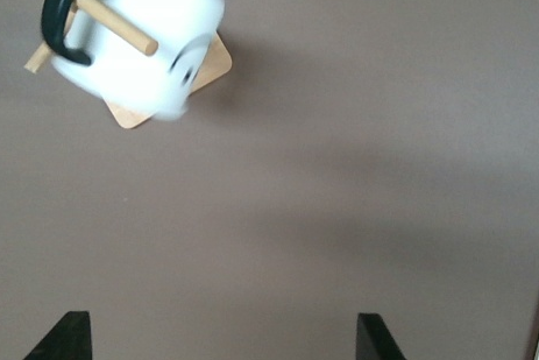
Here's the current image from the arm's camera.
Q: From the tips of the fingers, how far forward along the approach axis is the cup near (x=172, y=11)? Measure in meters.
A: About 0.125 m
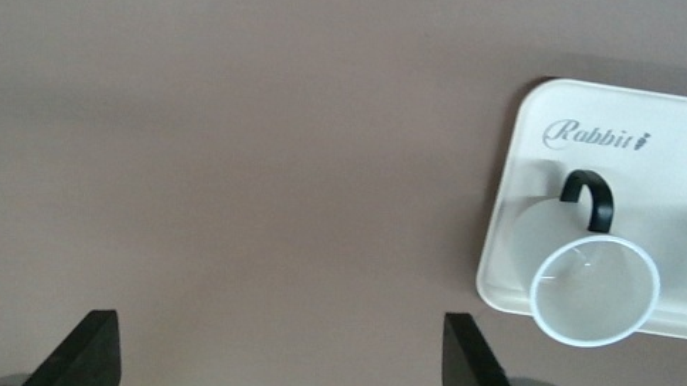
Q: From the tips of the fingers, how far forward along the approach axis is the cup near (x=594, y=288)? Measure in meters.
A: About 0.301 m
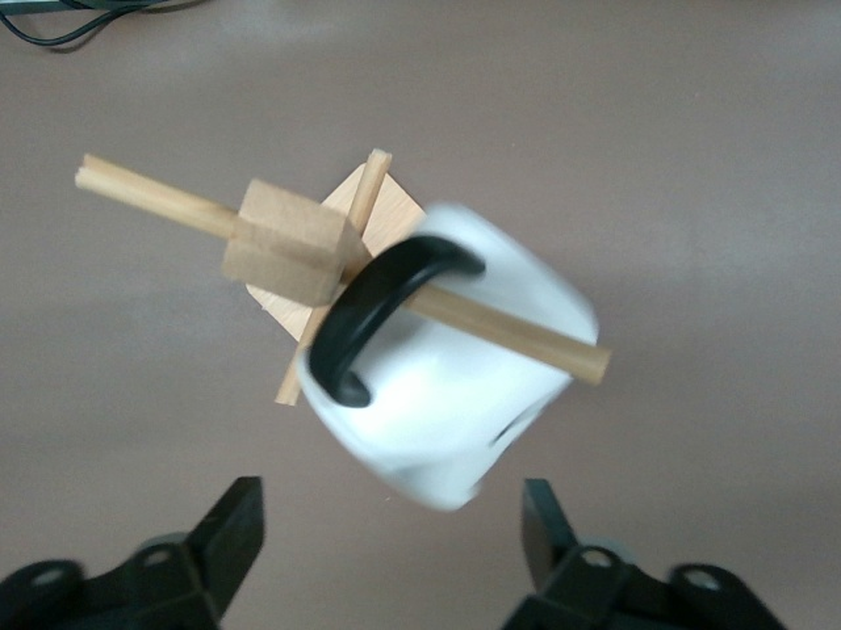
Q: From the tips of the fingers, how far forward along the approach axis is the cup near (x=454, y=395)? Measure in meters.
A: About 0.009 m
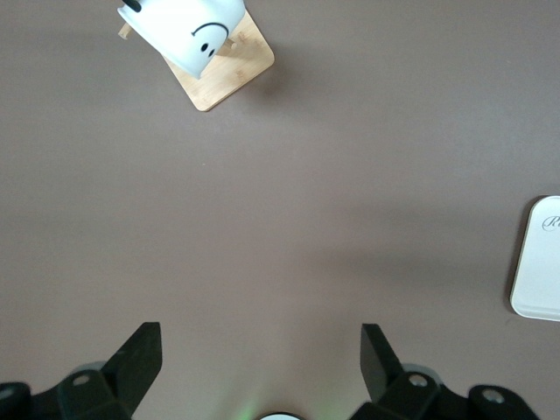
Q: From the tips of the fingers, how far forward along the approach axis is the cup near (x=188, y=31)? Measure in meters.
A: About 0.174 m
